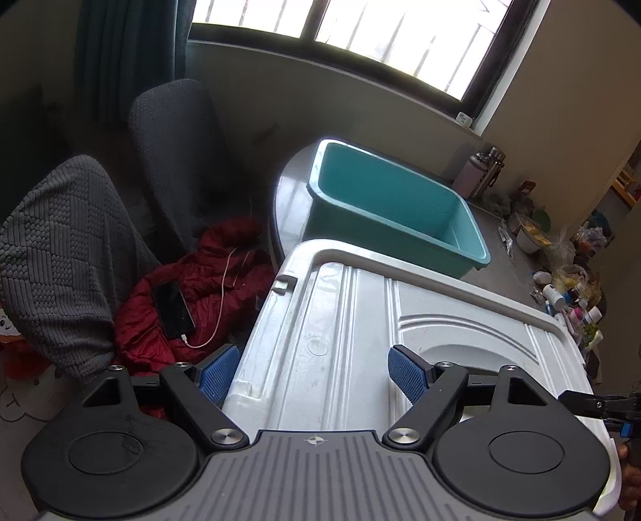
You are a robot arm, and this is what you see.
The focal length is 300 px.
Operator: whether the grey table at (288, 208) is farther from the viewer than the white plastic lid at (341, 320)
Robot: Yep.
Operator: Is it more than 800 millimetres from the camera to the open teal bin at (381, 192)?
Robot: Nope.
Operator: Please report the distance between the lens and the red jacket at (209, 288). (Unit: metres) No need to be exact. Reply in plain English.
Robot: The red jacket at (209, 288) is at a depth of 0.77 metres.
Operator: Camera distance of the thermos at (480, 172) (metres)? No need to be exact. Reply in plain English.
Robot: Looking through the camera, the thermos at (480, 172) is about 0.97 metres away.
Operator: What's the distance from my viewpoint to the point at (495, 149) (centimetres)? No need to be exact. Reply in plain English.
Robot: The depth of the point at (495, 149) is 96 centimetres.
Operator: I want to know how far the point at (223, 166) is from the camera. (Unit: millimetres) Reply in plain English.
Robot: The distance from the camera to the point at (223, 166) is 1014 millimetres.
